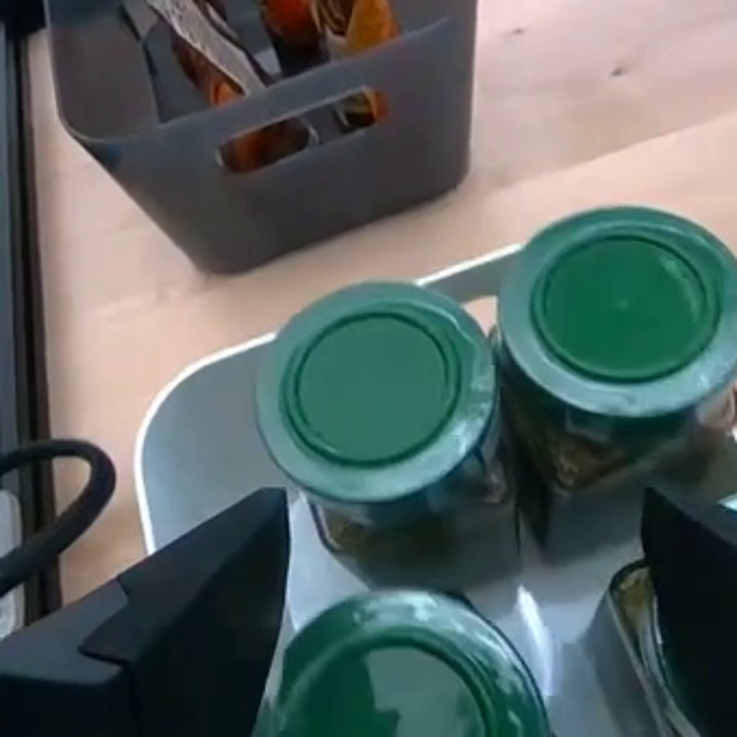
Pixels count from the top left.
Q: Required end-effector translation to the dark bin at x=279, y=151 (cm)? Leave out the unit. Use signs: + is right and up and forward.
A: -4.9, 5.3, 15.5
